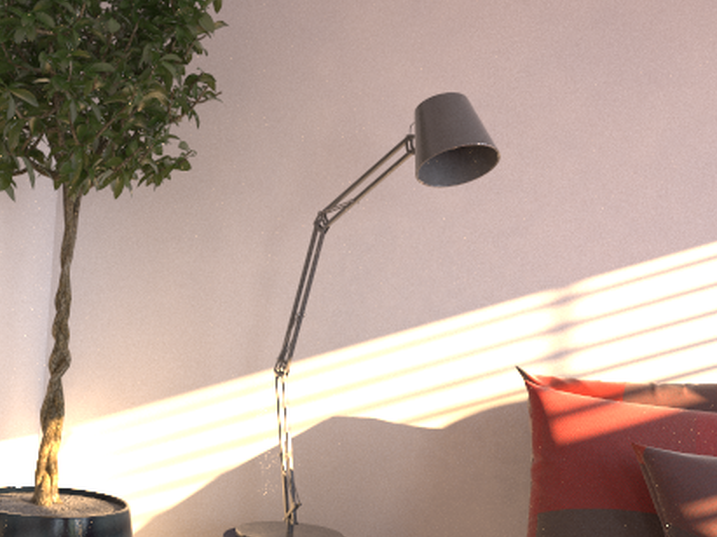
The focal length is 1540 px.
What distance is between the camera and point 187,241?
4.34 metres

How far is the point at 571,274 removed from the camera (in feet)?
13.1

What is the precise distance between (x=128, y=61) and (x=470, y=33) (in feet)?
3.00

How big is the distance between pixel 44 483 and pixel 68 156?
83cm

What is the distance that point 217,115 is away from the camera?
4.31 m

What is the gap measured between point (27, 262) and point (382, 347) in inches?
41.2

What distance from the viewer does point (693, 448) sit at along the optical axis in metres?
3.33

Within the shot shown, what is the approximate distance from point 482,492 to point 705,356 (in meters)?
0.68

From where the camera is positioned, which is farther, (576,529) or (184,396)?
(184,396)

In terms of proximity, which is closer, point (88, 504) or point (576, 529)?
point (576, 529)

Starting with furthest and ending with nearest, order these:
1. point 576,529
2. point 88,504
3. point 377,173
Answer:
point 377,173 > point 88,504 > point 576,529

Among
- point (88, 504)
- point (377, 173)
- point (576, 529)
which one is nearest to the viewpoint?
point (576, 529)

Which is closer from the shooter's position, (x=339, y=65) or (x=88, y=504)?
(x=88, y=504)

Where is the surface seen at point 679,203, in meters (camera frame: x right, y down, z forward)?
(0.81, -0.16, 3.90)

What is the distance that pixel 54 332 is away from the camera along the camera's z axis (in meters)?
3.83

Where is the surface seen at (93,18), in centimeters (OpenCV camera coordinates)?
(-68, -64, 398)

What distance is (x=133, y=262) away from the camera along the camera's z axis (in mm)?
4398

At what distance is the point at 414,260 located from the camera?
413 cm

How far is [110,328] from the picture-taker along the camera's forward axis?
4.42 m

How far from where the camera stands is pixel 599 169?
397cm

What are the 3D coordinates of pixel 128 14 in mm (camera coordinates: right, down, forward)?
(-555, -610, 3740)

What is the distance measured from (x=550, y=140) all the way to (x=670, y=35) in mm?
396

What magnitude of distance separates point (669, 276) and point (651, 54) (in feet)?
1.84
